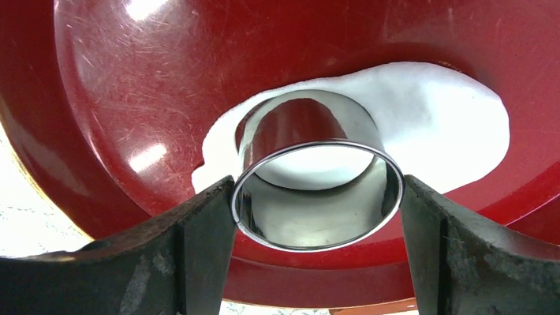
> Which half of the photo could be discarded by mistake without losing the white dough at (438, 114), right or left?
left
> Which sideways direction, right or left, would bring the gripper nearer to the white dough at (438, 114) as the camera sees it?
right
